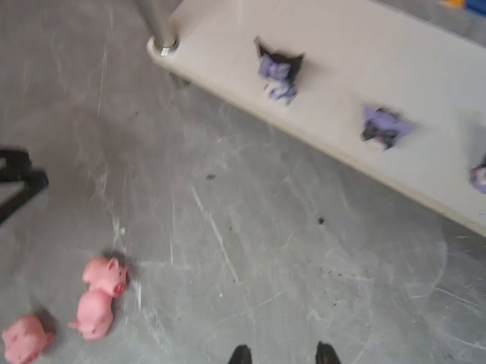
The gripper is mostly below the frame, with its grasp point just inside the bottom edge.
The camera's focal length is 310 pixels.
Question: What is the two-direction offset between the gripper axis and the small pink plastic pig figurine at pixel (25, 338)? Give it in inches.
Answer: 10 in left, 7 in down

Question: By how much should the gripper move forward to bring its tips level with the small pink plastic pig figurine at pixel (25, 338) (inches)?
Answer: 6 in

